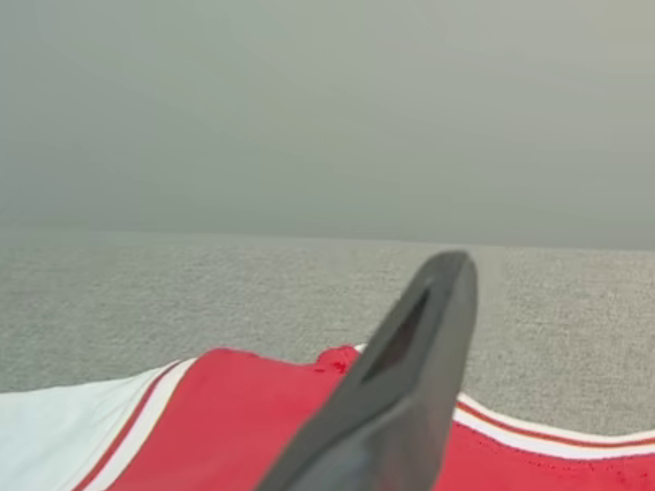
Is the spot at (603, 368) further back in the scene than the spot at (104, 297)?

No.

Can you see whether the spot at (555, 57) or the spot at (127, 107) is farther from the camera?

The farther one is the spot at (127, 107).

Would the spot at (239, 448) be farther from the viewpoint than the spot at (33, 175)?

No.

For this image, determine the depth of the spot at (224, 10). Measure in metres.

The depth is 0.679 metres.

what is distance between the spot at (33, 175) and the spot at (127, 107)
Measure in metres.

Around 0.141 metres, point to point.

